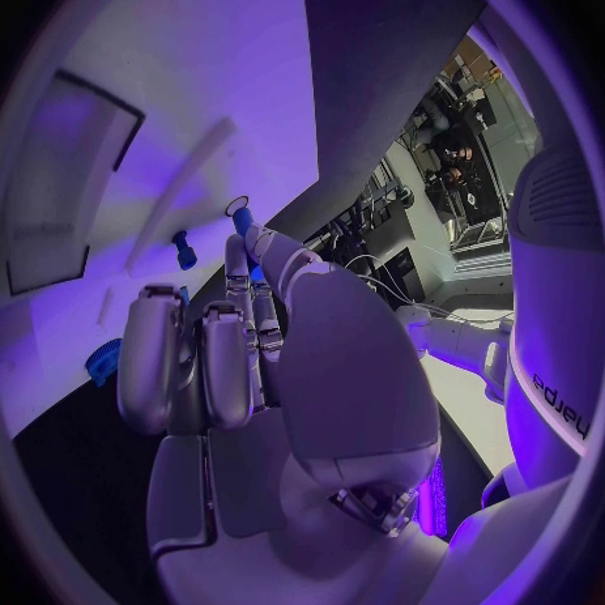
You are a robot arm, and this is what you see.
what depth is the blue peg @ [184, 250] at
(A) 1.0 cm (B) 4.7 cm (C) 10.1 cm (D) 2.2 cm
(C)
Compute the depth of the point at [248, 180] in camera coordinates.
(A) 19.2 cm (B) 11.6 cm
(B)
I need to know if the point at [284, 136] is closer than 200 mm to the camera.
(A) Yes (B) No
(A)
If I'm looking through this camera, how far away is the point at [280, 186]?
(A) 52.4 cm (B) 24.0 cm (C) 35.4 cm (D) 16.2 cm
(D)
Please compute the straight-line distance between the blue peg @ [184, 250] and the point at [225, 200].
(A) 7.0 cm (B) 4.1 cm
(B)
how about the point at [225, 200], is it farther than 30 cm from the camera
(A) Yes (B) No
(B)
